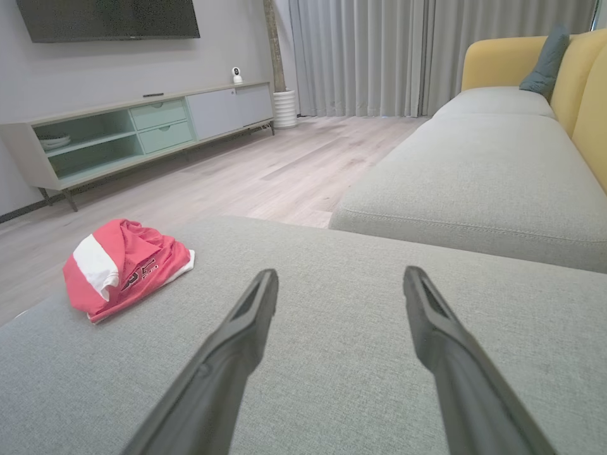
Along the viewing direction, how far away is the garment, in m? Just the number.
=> 0.40
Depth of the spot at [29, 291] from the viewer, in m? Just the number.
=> 1.21
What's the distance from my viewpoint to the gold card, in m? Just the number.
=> Can't see any gold card.
